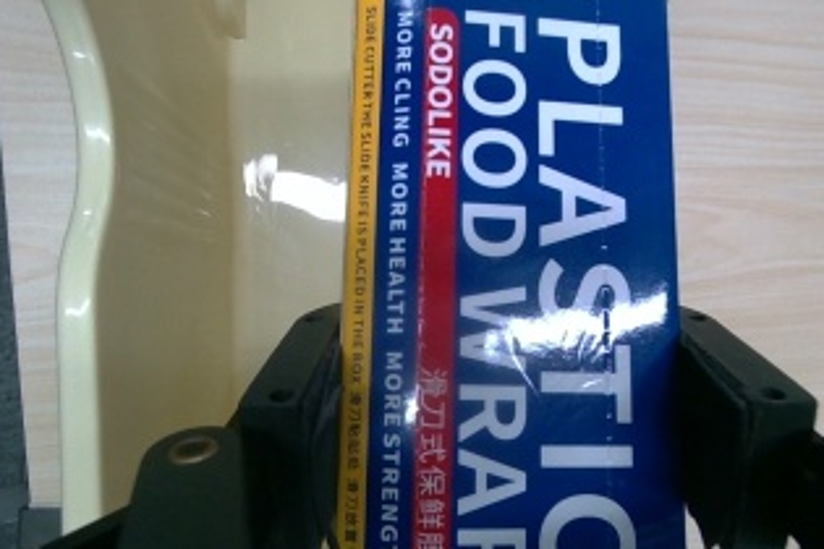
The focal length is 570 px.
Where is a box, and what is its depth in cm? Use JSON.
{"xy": [514, 518], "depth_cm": 8.4}
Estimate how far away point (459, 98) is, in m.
0.09
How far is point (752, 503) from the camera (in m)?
0.07
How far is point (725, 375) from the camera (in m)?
0.08
